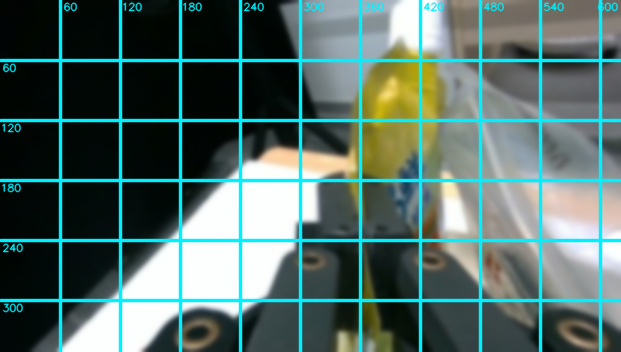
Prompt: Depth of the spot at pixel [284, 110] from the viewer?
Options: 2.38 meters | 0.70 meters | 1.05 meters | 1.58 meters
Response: 1.58 meters

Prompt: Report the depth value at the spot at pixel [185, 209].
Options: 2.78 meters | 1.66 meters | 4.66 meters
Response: 1.66 meters

